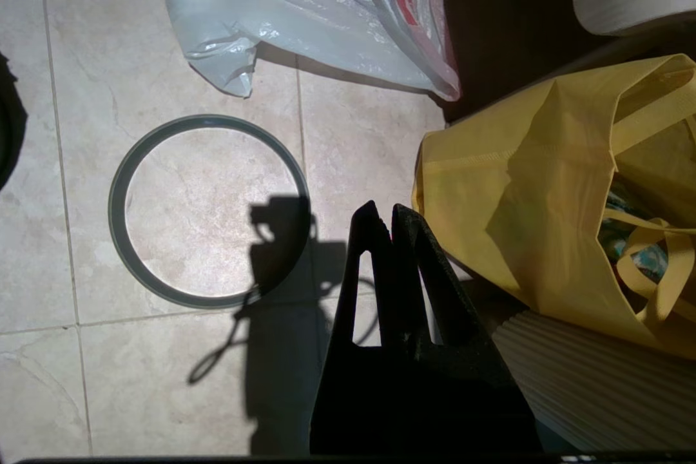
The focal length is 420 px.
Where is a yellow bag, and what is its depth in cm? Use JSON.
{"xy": [629, 121], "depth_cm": 33.5}
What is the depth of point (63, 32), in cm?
51.0
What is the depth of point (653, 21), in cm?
25.4
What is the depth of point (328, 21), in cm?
52.7
